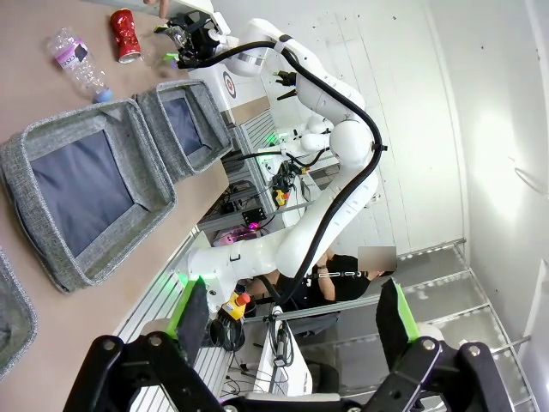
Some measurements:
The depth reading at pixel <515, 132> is 2.03 m.
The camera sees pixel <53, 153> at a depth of 0.38 m.
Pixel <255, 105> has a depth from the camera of 2.25 m.
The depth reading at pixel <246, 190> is 2.40 m.
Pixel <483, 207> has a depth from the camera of 2.92 m.
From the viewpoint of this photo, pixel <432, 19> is 2.63 m away.
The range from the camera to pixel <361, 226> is 3.70 m.
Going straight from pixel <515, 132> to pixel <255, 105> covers 2.19 m.
